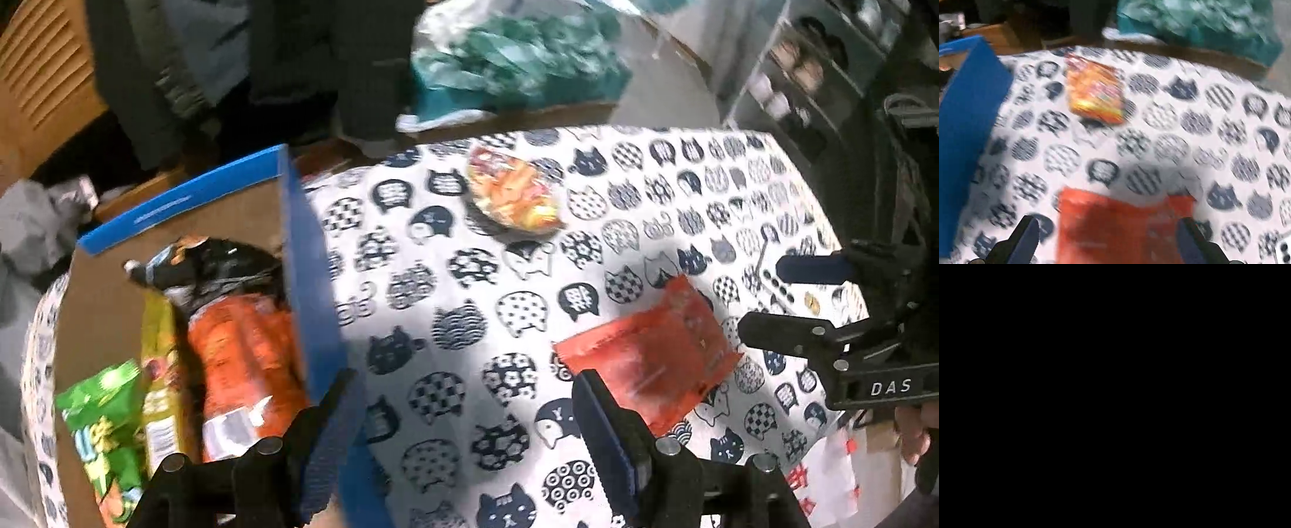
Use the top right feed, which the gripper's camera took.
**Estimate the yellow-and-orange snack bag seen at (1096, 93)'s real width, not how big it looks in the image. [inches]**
2.7

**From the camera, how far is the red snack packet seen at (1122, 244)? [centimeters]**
20.6

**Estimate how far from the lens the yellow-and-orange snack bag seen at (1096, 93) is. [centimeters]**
23.1

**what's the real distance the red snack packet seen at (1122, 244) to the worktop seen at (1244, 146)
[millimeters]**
195

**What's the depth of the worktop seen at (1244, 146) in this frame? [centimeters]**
25.0

